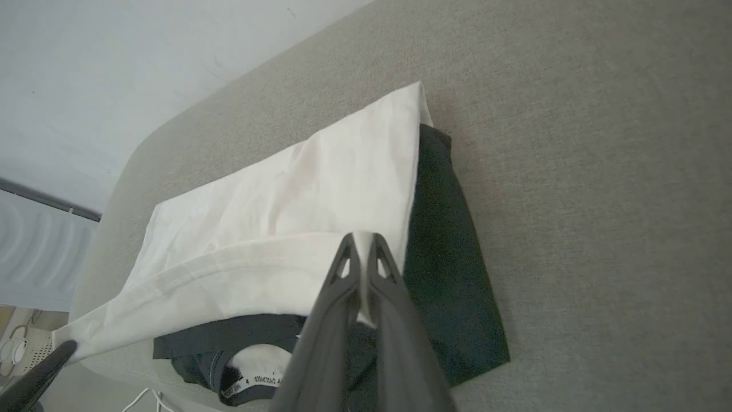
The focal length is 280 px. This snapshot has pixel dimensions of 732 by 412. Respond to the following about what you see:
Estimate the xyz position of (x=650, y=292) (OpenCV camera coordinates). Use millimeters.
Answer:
(137, 42, 128)

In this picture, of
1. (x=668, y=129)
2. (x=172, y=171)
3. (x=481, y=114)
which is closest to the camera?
(x=668, y=129)

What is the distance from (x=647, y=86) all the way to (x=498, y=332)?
170mm

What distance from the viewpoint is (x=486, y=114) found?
20.2cm

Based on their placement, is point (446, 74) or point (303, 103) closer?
point (446, 74)

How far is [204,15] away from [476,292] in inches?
26.89

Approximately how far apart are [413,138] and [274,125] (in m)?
0.214

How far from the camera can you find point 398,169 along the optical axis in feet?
0.546

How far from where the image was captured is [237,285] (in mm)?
200

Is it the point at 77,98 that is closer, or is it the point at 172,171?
the point at 172,171

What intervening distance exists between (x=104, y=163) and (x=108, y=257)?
96.6cm

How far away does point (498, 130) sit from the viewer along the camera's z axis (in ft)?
0.634

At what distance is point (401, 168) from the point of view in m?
0.166

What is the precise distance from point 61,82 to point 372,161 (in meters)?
1.011

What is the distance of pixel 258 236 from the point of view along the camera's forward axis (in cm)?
22.6

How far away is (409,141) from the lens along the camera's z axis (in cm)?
17.3

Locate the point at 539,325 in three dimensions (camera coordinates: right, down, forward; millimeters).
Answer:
(92, 63, 144)

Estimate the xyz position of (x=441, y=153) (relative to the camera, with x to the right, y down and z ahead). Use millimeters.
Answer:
(51, -33, 185)

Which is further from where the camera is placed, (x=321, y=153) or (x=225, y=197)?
(x=225, y=197)

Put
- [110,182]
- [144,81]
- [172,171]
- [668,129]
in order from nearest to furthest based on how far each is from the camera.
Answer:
[668,129]
[172,171]
[144,81]
[110,182]

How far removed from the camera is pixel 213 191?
0.302m

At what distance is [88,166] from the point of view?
112.8 cm

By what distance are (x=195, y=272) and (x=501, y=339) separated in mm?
208
